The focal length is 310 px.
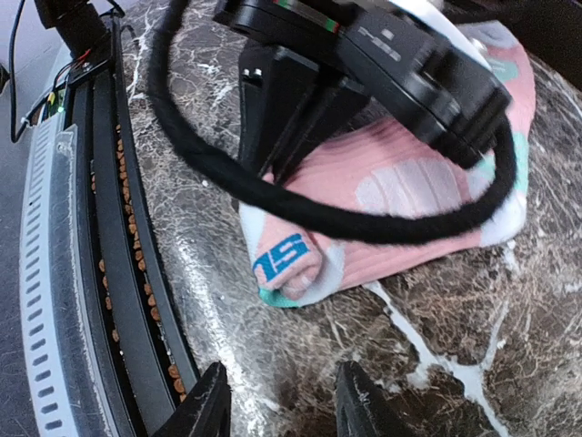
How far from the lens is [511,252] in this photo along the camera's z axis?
0.137 meters

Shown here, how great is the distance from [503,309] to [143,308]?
191 mm

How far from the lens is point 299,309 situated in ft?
0.475

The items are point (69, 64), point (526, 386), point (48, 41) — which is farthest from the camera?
point (48, 41)

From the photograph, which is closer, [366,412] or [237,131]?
[366,412]

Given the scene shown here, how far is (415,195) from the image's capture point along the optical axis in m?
0.152

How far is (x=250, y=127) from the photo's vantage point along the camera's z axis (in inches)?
6.35

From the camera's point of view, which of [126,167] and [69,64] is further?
[69,64]

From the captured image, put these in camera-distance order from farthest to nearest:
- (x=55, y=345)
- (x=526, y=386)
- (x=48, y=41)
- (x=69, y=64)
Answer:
1. (x=48, y=41)
2. (x=69, y=64)
3. (x=55, y=345)
4. (x=526, y=386)

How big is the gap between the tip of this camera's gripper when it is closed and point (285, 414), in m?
0.046

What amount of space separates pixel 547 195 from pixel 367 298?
13.7 centimetres

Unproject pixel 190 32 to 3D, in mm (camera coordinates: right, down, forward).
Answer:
(-108, -219, 309)

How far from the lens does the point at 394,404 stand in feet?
0.380

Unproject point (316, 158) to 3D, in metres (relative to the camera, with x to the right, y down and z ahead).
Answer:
(0.018, -0.033, 0.166)

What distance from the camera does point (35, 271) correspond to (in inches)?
7.05

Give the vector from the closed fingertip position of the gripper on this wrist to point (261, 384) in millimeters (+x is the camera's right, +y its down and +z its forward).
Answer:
(-10, 24, 37)

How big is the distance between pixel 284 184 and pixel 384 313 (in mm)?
83

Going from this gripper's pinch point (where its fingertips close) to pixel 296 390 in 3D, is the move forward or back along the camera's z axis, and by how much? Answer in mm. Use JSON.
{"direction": "forward", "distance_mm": 33}

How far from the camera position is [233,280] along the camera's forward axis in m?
0.157

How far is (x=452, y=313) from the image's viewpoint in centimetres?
13.0

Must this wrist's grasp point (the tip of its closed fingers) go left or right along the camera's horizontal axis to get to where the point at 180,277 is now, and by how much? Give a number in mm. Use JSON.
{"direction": "left", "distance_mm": 56}

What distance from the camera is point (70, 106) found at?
0.291 metres

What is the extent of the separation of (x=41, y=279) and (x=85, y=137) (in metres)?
0.139

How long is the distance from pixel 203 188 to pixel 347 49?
13.5 cm

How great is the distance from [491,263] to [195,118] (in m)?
0.220

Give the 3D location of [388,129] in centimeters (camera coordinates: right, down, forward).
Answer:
(6.3, -5.3, 17.1)

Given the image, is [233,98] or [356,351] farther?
[233,98]
